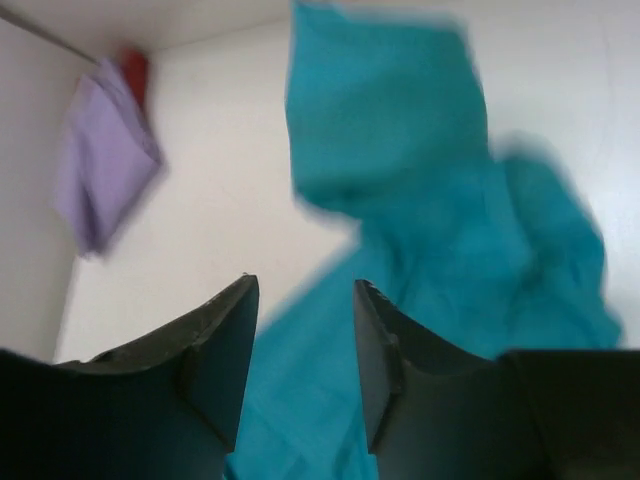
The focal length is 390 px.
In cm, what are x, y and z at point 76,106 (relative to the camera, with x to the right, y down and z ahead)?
(-41.7, -23.8, 66.2)

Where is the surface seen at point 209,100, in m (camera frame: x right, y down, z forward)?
(-0.150, -0.197, 0.529)

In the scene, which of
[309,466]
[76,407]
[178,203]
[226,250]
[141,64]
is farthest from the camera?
[141,64]

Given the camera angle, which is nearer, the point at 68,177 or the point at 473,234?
the point at 473,234

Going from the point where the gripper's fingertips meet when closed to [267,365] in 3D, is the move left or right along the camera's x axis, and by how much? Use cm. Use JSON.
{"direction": "left", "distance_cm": 4.7}

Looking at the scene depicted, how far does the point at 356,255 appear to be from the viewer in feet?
1.152

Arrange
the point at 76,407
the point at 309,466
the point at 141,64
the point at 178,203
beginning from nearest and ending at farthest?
1. the point at 76,407
2. the point at 309,466
3. the point at 178,203
4. the point at 141,64

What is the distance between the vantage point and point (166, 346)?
0.262 feet

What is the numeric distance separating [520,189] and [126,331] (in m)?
0.556

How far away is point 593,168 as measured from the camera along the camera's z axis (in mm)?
252

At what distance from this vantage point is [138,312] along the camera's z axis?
1.872ft

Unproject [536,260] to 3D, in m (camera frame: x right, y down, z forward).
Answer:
(0.145, 0.010, 0.261)

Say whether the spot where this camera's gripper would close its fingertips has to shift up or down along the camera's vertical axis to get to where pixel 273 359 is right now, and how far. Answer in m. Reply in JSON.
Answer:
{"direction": "down", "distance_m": 0.097}

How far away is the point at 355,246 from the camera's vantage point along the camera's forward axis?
35.4 cm

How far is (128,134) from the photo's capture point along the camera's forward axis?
58.4cm

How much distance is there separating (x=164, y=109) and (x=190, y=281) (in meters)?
0.283

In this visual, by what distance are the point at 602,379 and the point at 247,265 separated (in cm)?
42.1

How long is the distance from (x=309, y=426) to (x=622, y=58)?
1.203 feet

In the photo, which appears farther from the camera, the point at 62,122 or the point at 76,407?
the point at 62,122

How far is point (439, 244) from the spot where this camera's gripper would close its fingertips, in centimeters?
17.8

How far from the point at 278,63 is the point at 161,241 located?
0.291 meters

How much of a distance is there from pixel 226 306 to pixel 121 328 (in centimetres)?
57.0

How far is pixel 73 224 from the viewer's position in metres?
0.591

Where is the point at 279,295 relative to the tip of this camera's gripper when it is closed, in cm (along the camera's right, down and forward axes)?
(-3.6, 3.5, 25.6)

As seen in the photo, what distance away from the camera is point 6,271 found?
0.620 metres

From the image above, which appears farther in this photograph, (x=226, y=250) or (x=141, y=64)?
(x=141, y=64)

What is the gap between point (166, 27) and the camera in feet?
1.777
